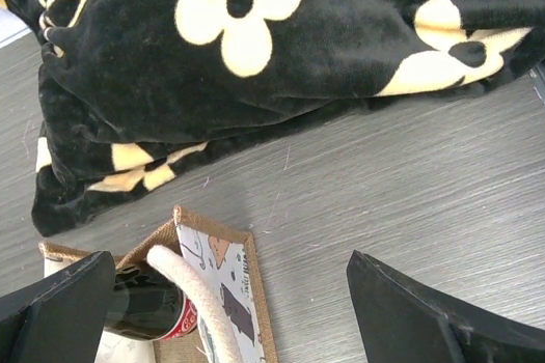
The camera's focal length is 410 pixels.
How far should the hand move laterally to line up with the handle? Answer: 3.3 cm left.
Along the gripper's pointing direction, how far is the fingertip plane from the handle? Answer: 2.7 cm.
